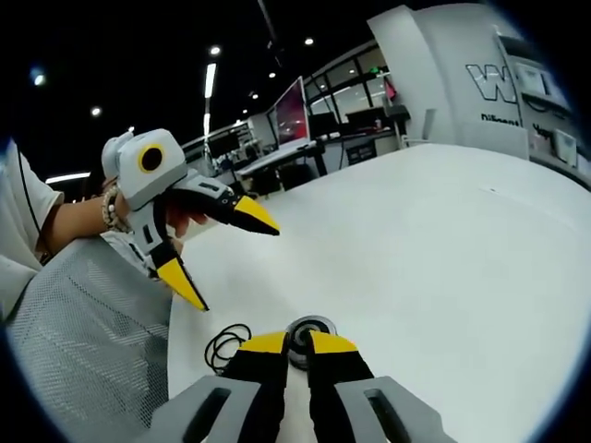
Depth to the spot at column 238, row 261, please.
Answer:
11.4 in.
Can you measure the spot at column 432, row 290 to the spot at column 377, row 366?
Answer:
3.3 in.
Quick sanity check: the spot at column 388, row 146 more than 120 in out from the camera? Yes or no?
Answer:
No.
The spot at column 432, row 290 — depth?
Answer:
5.4 in.
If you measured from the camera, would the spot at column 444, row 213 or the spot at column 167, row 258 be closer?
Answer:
The spot at column 167, row 258.
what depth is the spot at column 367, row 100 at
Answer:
90.7 in.
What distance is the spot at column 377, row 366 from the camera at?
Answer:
4.1 in.
